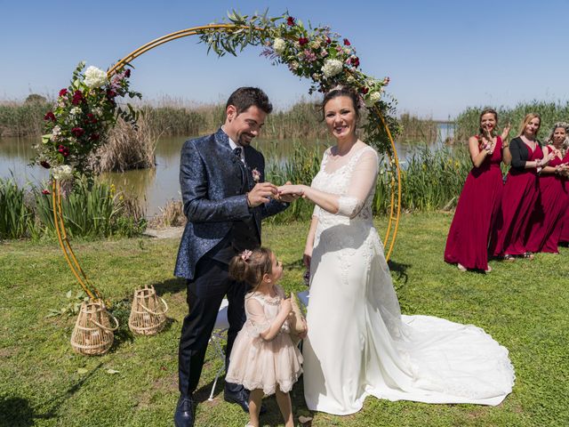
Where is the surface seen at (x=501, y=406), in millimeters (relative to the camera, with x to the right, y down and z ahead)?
(1646, 1458, 3342)

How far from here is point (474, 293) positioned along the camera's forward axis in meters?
5.50

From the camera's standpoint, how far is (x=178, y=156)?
20.2 m

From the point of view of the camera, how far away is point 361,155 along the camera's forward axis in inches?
121

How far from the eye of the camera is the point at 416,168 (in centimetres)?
1000

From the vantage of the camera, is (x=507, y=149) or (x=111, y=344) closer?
(x=111, y=344)

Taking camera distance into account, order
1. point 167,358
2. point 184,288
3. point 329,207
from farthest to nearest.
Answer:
1. point 184,288
2. point 167,358
3. point 329,207

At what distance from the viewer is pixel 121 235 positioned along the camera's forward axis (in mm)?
7957

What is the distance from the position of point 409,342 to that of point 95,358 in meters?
2.87

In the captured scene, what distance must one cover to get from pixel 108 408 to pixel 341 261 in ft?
6.81

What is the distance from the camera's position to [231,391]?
11.0 ft

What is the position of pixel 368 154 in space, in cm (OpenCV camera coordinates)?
(59, -41, 307)

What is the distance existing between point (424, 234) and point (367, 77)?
14.2ft

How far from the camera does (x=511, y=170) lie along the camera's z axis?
694 cm

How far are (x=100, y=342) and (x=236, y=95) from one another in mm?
2671

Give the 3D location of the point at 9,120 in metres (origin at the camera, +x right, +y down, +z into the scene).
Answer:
(-13.60, -4.59, 21.81)

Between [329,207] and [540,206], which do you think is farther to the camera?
[540,206]

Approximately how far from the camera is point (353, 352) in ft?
10.7

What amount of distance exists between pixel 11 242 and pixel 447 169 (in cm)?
889

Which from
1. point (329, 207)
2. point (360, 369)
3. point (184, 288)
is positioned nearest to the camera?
point (329, 207)

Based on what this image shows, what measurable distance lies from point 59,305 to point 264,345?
3.33m

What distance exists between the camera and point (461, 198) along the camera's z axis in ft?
20.9

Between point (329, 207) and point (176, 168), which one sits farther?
point (176, 168)
